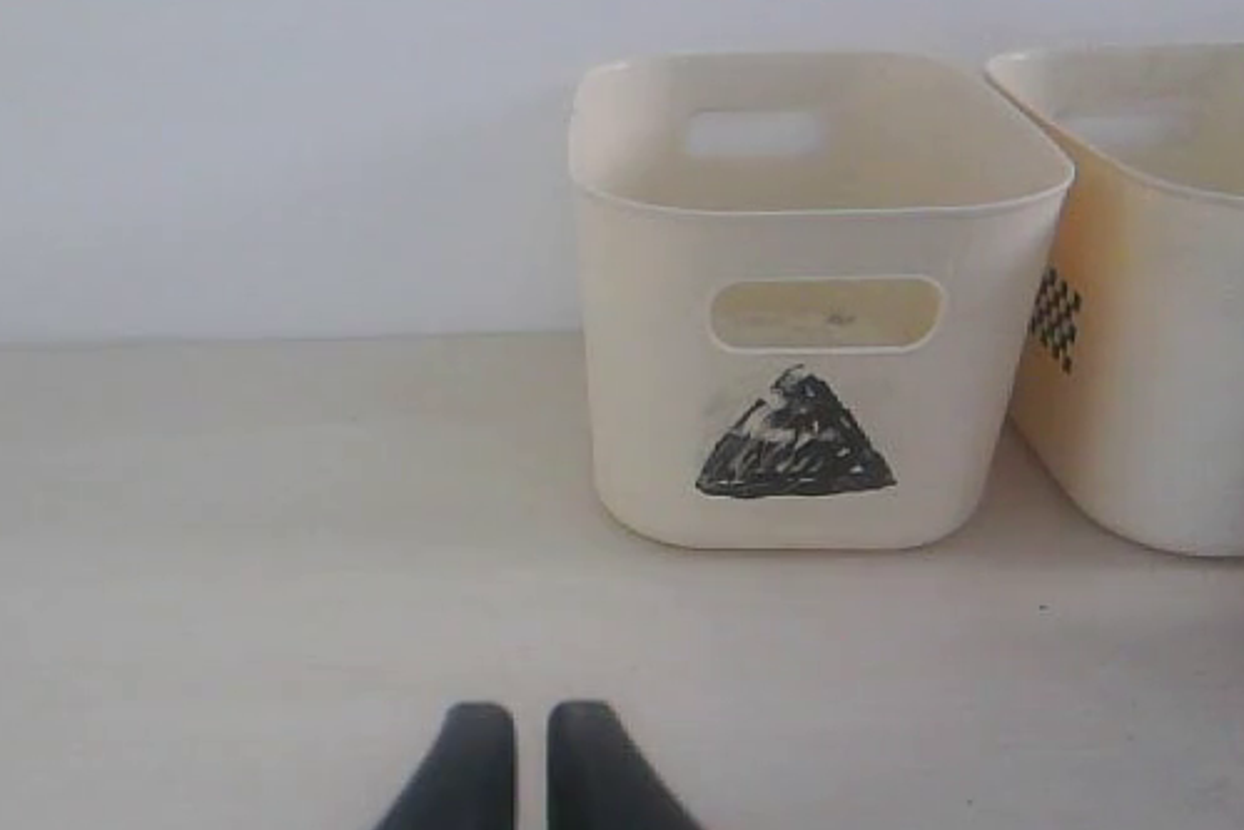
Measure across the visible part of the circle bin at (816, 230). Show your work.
Real size ≈ 15.8 cm
Opposite edges: (584, 301), (1030, 301)
Size in pixels = 1030 - 584 = 446 px
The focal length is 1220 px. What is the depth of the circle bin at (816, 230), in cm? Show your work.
Distance = focal length · real size / size in pixels = 1220 · 15.8 / 446 = 43.2 cm
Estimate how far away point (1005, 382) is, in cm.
46.3
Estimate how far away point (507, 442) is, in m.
0.583
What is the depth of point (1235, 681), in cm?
41.8
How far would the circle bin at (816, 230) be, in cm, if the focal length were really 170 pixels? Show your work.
Distance = focal length · real size / size in pixels = 170 · 15.8 / 446 = 6.0 cm
